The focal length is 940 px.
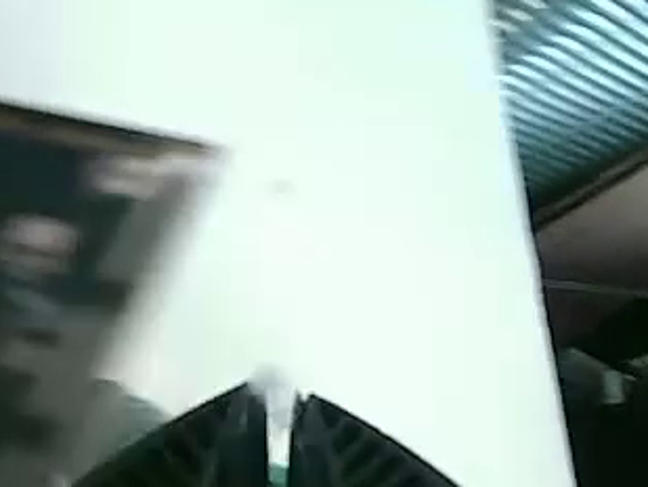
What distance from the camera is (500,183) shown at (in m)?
0.590

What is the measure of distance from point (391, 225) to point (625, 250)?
92.1 centimetres

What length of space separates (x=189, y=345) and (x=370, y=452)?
0.285 meters

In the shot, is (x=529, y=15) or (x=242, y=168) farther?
(x=529, y=15)

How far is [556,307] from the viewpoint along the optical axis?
1477mm

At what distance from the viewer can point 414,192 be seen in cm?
53.2

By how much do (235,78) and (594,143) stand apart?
0.861 metres

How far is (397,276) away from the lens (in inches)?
19.71

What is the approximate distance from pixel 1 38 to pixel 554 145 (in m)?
0.931

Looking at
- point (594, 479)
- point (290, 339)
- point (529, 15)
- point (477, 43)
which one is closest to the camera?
point (290, 339)

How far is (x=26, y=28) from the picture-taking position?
0.396 meters

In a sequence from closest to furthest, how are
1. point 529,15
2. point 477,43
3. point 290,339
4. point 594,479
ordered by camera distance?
point 290,339
point 477,43
point 594,479
point 529,15

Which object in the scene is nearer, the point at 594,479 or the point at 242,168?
the point at 242,168

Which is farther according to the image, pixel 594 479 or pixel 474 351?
pixel 594 479

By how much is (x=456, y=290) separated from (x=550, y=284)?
0.915 m

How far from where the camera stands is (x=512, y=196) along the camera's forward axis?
595mm

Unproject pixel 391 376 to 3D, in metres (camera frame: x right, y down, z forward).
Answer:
(0.034, 0.067, 0.474)

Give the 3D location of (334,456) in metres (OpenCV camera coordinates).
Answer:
(0.001, 0.028, 0.122)

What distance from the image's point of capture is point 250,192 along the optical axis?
45.1 cm

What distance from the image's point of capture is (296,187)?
47.3 centimetres

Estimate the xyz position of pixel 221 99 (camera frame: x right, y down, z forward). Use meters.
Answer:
(-0.050, -0.069, 0.457)

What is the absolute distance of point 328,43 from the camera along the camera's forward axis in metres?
0.523

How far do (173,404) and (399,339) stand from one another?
0.472ft
